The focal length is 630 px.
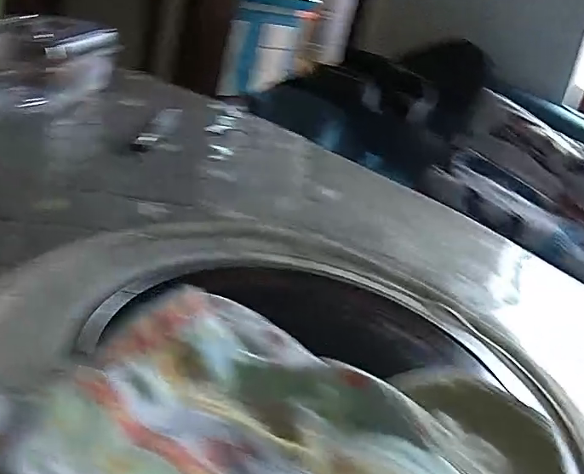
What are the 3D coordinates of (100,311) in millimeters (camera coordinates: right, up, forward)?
(-91, -34, 291)

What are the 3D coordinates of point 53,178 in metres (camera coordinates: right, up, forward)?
(-0.161, 0.045, 0.413)

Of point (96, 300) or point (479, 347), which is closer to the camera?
point (96, 300)

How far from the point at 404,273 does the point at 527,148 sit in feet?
5.027

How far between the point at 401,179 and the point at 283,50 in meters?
2.190

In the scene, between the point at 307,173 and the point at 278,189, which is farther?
the point at 307,173

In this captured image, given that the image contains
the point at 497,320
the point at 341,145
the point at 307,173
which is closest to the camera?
the point at 497,320

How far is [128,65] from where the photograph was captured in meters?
2.831

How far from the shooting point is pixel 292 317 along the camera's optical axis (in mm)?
337

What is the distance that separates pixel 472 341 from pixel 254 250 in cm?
14.3

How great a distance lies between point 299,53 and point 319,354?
3931mm

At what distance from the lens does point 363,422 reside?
0.237 m

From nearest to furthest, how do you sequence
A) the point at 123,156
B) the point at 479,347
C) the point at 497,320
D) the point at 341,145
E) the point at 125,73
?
the point at 479,347
the point at 497,320
the point at 123,156
the point at 125,73
the point at 341,145

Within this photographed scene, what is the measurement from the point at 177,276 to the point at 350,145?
1290 mm

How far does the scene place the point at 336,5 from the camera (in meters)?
4.314

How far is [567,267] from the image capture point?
157.7cm

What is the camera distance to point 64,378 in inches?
8.32

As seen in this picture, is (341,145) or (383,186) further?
(341,145)

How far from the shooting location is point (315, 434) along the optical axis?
22.4 centimetres

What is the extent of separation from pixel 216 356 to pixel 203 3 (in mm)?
2613

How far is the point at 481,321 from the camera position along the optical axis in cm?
39.4

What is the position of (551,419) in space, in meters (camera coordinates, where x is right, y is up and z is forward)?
(0.145, -0.091, 0.316)

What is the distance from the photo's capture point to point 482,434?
264 mm
